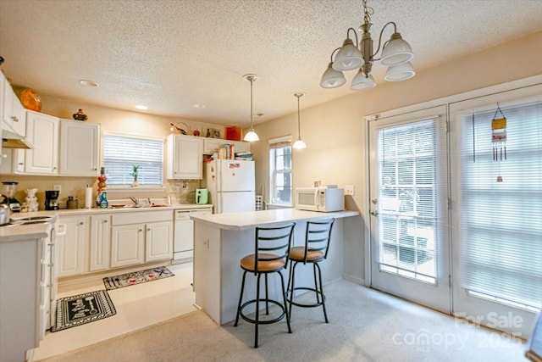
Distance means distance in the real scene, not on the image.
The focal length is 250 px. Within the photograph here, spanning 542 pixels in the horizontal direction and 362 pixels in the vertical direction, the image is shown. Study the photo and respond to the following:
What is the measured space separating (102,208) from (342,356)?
12.2 feet

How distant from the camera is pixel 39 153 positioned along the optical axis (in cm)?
322

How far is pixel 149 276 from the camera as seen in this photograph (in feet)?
12.0

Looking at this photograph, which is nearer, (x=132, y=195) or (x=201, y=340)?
(x=201, y=340)

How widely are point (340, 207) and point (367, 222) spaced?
0.39 m

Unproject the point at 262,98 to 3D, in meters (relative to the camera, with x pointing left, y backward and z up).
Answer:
(0.12, -3.72, 1.22)

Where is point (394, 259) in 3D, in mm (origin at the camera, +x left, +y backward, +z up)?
(-1471, -2994, -940)

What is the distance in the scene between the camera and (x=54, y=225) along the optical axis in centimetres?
245

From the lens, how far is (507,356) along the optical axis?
1.91 m

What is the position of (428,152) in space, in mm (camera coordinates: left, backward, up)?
(-1709, -2713, 312)

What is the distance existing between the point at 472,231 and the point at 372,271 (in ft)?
4.00

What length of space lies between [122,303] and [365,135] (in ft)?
11.7

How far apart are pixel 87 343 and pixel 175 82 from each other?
9.21ft

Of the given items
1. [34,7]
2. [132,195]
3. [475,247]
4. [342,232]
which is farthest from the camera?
[132,195]

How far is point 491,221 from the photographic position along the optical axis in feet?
7.59

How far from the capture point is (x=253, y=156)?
210 inches

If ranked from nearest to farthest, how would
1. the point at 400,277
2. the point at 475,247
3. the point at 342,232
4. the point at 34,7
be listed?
the point at 34,7
the point at 475,247
the point at 400,277
the point at 342,232

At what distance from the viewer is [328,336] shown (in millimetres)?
2182

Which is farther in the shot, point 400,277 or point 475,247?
point 400,277

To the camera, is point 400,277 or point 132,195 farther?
point 132,195

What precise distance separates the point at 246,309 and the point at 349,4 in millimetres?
2788

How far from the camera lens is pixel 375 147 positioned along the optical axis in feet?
10.5

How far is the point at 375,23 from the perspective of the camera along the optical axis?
2002 mm
